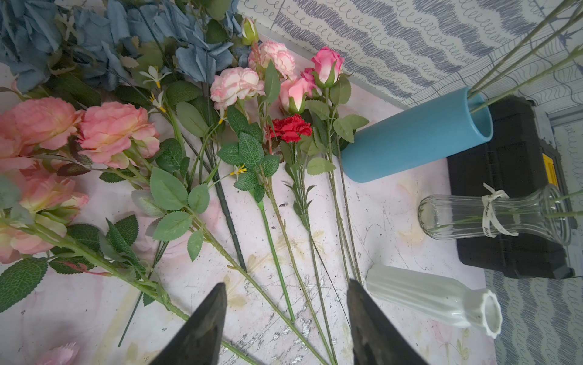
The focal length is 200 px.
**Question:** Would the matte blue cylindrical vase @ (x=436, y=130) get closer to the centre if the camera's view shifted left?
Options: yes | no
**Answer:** no

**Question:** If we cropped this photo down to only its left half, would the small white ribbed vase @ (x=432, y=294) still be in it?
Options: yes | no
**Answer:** no

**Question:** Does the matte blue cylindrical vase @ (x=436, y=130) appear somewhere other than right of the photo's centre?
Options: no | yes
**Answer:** no

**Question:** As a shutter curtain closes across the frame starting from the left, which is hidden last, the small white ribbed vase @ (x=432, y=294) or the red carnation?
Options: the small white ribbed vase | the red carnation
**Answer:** the small white ribbed vase

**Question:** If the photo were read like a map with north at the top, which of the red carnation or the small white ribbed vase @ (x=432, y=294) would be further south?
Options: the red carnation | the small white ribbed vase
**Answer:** the small white ribbed vase

